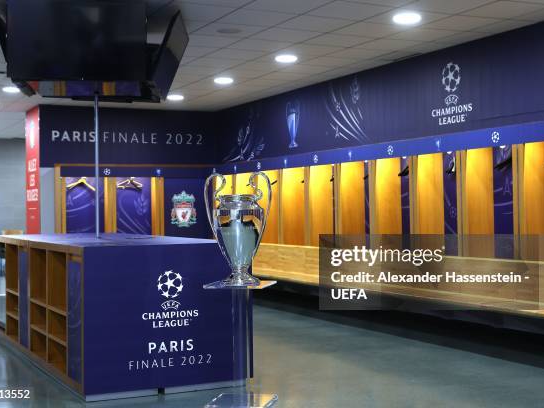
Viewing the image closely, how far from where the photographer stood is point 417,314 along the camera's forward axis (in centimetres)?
897

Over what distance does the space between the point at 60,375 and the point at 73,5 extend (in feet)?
9.74

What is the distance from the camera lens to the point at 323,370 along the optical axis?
650 centimetres

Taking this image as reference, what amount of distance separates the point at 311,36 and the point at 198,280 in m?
3.31

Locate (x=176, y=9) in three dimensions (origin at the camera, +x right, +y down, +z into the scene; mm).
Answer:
(-841, -1713, 6835)

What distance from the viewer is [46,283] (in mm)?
6493

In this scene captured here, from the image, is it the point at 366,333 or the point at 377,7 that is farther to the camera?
the point at 366,333

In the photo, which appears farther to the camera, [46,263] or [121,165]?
[121,165]

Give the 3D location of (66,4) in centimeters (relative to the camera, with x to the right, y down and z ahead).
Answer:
(-168, -163, 632)

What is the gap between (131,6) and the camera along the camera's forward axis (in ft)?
21.2

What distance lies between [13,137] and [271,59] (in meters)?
11.2

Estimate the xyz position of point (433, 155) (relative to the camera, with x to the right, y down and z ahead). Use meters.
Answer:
(1.79, -0.54, 8.64)

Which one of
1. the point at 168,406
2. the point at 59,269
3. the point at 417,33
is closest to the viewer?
the point at 168,406

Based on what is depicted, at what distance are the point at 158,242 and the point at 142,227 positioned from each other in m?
7.41

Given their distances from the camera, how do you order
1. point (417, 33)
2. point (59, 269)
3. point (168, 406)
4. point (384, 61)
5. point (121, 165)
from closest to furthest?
point (168, 406), point (59, 269), point (417, 33), point (384, 61), point (121, 165)

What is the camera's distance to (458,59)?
329 inches

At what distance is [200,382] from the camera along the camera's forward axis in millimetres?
5725

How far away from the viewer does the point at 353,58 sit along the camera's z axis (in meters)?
9.06

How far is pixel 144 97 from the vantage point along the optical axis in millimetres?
7371

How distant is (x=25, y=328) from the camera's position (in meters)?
7.18

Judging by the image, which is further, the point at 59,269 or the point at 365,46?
the point at 365,46

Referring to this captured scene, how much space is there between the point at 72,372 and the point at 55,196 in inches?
272

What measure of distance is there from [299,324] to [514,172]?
320 cm
